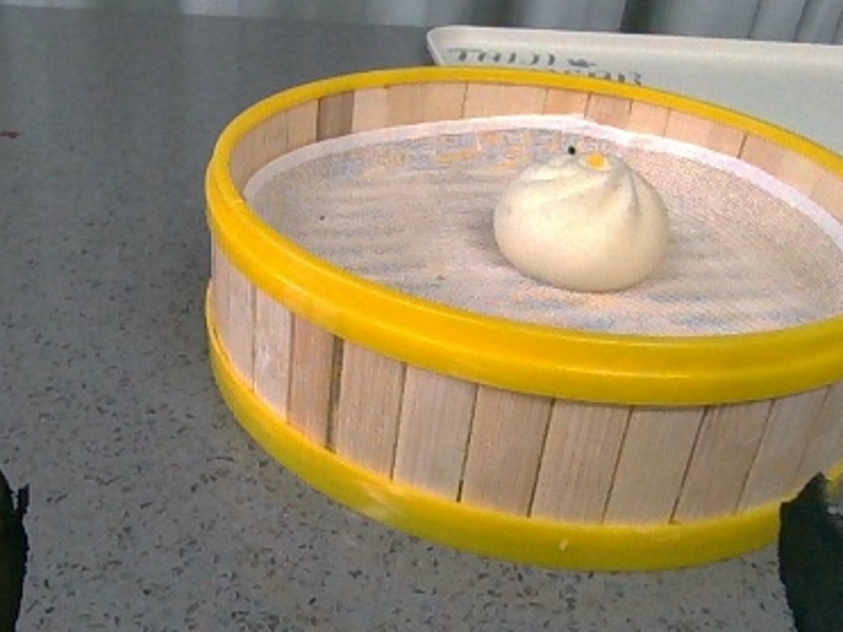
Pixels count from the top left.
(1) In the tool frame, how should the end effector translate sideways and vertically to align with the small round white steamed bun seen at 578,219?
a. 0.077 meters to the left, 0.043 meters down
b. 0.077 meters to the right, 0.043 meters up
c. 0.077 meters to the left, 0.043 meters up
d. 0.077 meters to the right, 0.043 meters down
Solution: d
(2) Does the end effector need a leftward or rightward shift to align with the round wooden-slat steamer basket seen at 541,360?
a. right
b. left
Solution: a
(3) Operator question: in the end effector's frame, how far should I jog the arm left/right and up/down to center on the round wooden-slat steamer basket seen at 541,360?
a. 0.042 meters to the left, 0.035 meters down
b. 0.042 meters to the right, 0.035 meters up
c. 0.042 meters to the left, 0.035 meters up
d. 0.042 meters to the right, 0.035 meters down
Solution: d
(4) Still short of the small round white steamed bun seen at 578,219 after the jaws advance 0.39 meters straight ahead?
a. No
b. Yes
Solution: a
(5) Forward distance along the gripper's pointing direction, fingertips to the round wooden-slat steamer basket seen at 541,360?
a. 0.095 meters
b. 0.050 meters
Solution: a
